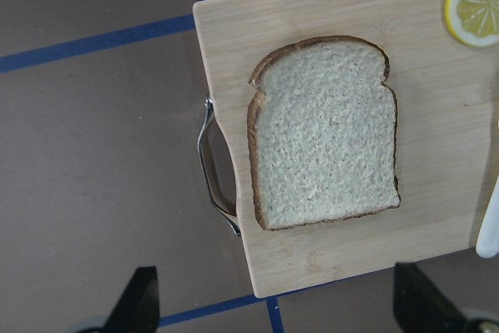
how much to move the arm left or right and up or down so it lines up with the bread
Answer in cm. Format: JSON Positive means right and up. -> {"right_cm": 4.1, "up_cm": 5.3}
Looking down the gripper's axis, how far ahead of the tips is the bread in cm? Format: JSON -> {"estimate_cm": 11.4}
